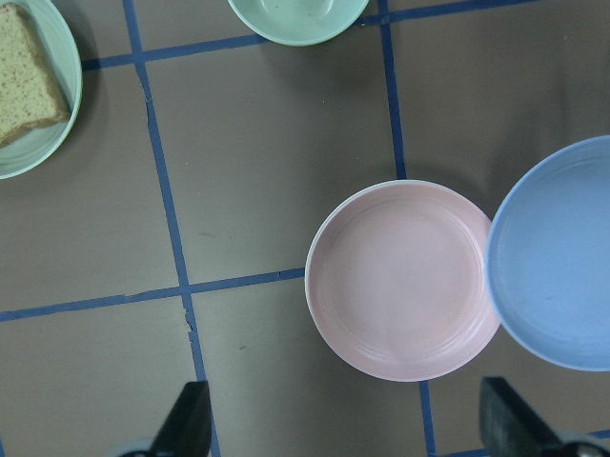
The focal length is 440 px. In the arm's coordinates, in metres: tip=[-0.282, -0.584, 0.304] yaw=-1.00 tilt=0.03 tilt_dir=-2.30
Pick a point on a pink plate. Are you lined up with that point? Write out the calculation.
Pink plate: at (401, 307)
Spot straight below the gripper: (317, 249)
Offset right in the image ≈ 0.090 m
Offset up in the image ≈ -0.069 m
Image right, in the arm's axes = (cos(yaw), sin(yaw)) = (cos(-1.00), sin(-1.00)) = (0.540, -0.841)
Image up, in the arm's axes = (-sin(yaw), cos(yaw)) = (0.841, 0.540)
Move = offset right · image right + offset up · image up = 0.090 · (0.540, -0.841) + (-0.069) · (0.841, 0.540) = (-0.009, -0.113) m
Goal = tip + move = (-0.282, -0.584) + (-0.009, -0.113) = (-0.291, -0.697) m
Distance to move = √((-0.009)² + (-0.113)²) = 0.113 m
Lined up (within 0.02 m)? 0.113 ≥ 0.02, so no
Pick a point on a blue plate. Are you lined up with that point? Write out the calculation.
Blue plate: at (547, 262)
Spot straight below the gripper: (317, 249)
Offset right in the image ≈ 0.224 m
Offset up in the image ≈ -0.013 m
Image right, in the arm's axes = (cos(yaw), sin(yaw)) = (cos(-1.00), sin(-1.00)) = (0.540, -0.841)
Image up, in the arm's axes = (-sin(yaw), cos(yaw)) = (0.841, 0.540)
Move = offset right · image right + offset up · image up = 0.224 · (0.540, -0.841) + (-0.013) · (0.841, 0.540) = (0.110, -0.195) m
Goal = tip + move = (-0.282, -0.584) + (0.110, -0.195) = (-0.172, -0.779) m
Distance to move = √(0.110² + (-0.195)²) = 0.224 m
Lined up (within 0.02 m)? 0.224 ≥ 0.02, so no
